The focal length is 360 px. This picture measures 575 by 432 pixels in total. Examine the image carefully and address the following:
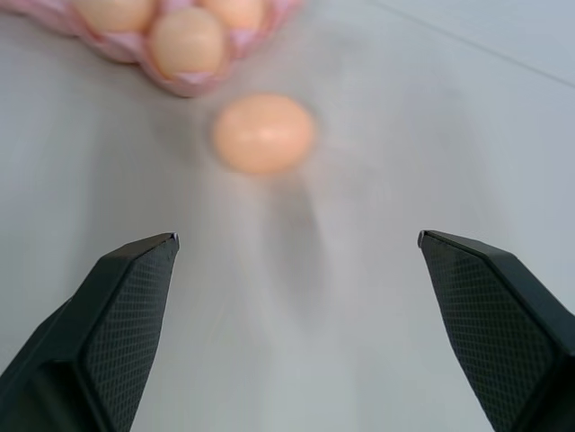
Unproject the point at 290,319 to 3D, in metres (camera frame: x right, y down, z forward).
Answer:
(0.004, 0.046, 0.159)

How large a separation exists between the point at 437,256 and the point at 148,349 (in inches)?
2.98

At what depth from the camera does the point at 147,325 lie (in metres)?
0.079

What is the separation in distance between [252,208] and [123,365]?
0.124m

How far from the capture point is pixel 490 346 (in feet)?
0.229

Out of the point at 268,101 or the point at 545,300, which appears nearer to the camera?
the point at 545,300

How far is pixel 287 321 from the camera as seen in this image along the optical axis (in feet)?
0.518

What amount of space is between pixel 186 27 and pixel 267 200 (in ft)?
0.312

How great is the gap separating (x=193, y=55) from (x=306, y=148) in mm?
76

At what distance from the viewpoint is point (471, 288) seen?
0.252 feet

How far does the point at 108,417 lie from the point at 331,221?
0.450ft

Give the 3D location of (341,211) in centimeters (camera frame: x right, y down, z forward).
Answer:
(3.1, -0.2, 18.6)

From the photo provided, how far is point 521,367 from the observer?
6.2 cm

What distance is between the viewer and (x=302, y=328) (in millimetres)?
156

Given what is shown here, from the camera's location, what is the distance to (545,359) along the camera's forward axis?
0.057 m

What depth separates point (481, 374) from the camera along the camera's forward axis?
0.073 m

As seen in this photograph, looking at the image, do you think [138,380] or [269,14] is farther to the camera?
[269,14]

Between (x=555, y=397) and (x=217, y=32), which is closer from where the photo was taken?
(x=555, y=397)

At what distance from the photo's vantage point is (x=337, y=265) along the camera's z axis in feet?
0.562

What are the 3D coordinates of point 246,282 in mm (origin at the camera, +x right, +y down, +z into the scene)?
(-17, 31, 166)
